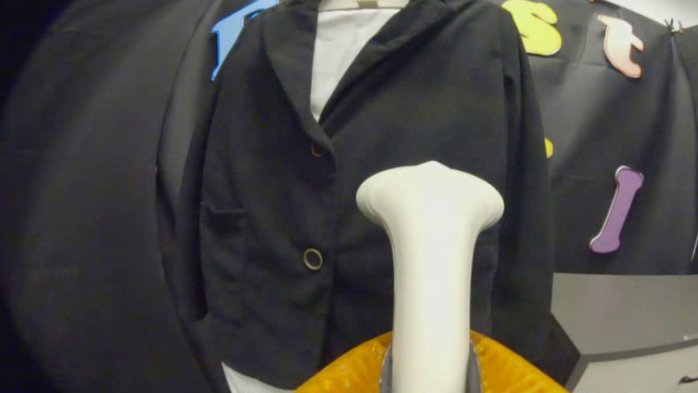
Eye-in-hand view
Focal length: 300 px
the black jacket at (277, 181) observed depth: 317 millimeters
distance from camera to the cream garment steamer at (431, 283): 116 millimeters
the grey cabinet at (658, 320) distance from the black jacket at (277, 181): 489 millimeters
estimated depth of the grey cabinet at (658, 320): 173 millimeters
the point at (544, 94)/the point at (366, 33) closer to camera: the point at (366, 33)
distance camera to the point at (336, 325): 287 millimeters
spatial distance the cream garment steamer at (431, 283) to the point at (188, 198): 363 millimeters
